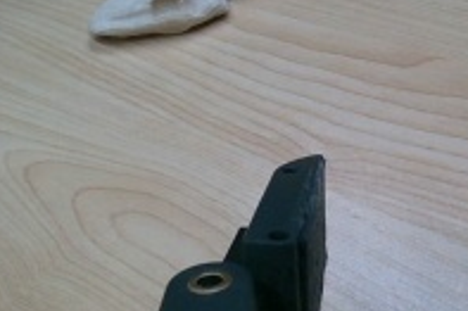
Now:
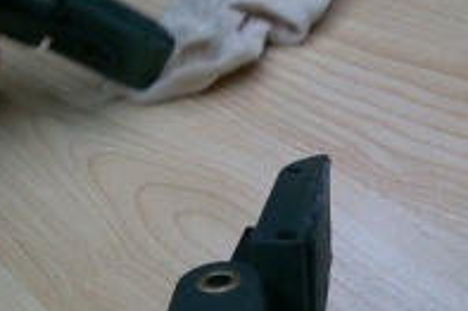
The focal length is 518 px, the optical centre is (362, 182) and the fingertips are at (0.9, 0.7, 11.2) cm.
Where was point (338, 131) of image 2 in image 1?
[273, 125]
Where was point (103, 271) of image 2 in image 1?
[38, 276]
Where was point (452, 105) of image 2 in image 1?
[383, 92]
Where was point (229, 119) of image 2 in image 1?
[164, 120]
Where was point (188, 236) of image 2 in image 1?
[124, 235]
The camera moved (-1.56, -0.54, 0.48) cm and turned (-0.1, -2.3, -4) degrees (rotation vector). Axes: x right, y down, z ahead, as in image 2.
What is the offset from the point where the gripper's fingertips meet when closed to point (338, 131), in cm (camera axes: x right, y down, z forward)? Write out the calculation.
In image 1: (273, 125)
Lens distortion: small
Corrected for the turn = (273, 125) rotated by (0.1, 2.3, 4) degrees = (298, 119)
Disparity in x = 298 - 338 = -40 px
Pixels from centre = 298 - 362 = -64 px
Depth = (focal length * move right - pixels from centre * move ahead) / disparity = (518 * (-1.56) - (-64) * 0.48) / (-40) = (-808.08 - (-30.72)) / (-40) = -777.36 / (-40) = 19.4 cm
Right of the camera = (x - centre x) * depth / focal length = (338 - 362) * 19.4 / 518 = -0.9 cm
Down from the camera = (y - centre y) * depth / focal length = (131 - 182) * 19.4 / 518 = -1.9 cm
From the fingertips = (right, down, depth) - fingertips = (-0.9, -1.9, 19.4) - (0.9, 0.7, 11.2) = (-1.8, -2.6, 8.2) cm
Between the fingers? no
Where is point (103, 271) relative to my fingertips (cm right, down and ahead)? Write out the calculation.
In image 1: (38, 276)
Lens distortion: small
Corrected for the turn = (38, 276) rotated by (0.1, 2.3, 4) degrees = (61, 251)
Disparity in x = 61 - 103 = -42 px
Pixels from centre = 61 - 362 = -301 px
Depth = (focal length * move right - pixels from centre * move ahead) / disparity = (518 * (-1.56) - (-301) * 0.48) / (-42) = (-808.08 - (-144.48)) / (-42) = -663.6 / (-42) = 15.8 cm
Right of the camera = (x - centre x) * depth / focal length = (103 - 362) * 15.8 / 518 = -7.9 cm
Down from the camera = (y - centre y) * depth / focal length = (271 - 182) * 15.8 / 518 = 2.7 cm
From the fingertips = (right, down, depth) - fingertips = (-7.9, 2.7, 15.8) - (0.9, 0.7, 11.2) = (-8.8, 2.0, 4.6) cm
Between the fingers? no
